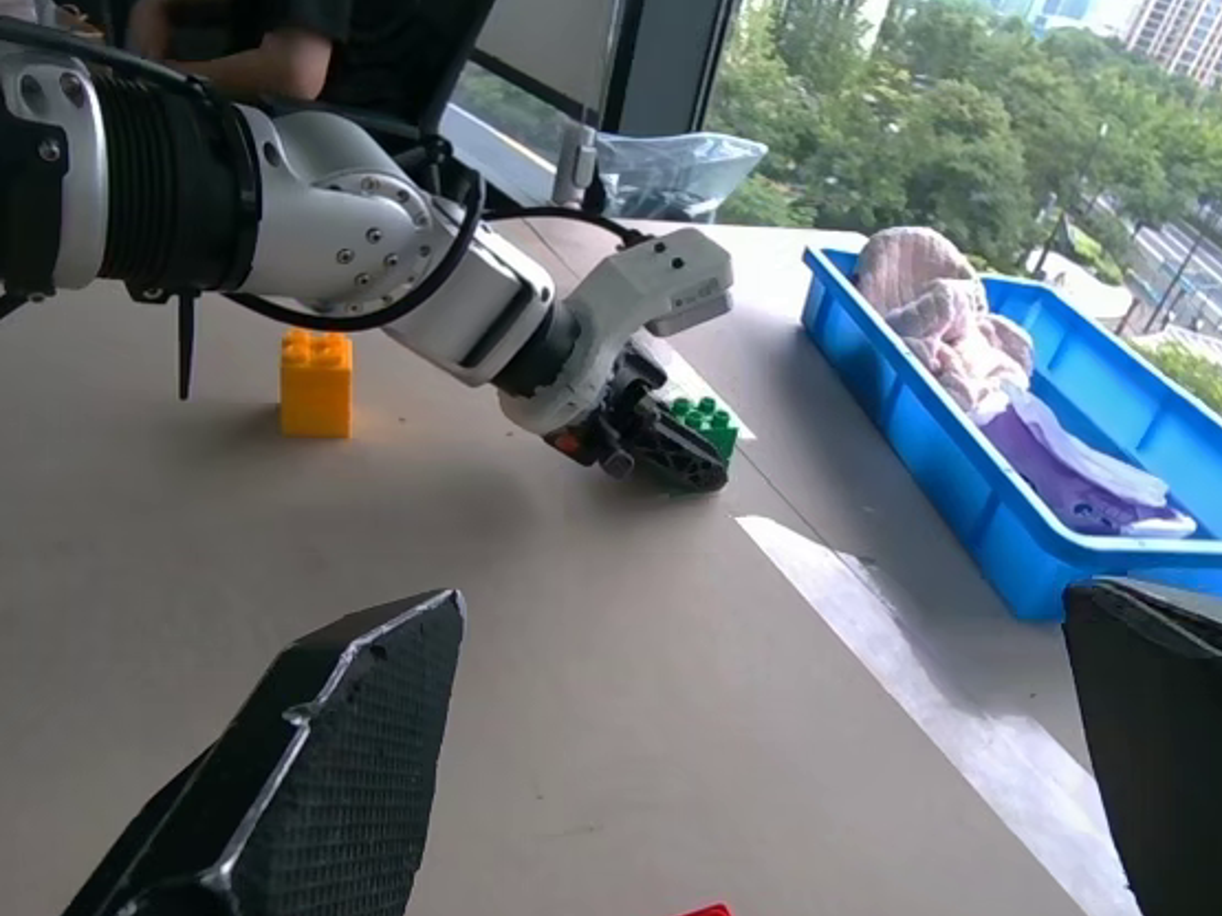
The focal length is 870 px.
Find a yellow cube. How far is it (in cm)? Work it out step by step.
Location: (315, 368)
Opposite edges: (280, 384), (351, 384)
Apparent size = 351 - 280 = 71 px
Real size ≈ 3.0 cm
Distance from the camera = focal length · real size / apparent size = 870 · 3.0 / 71 = 36.8 cm
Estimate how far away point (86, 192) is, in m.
0.235
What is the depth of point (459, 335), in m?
0.345
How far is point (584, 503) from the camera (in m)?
0.414
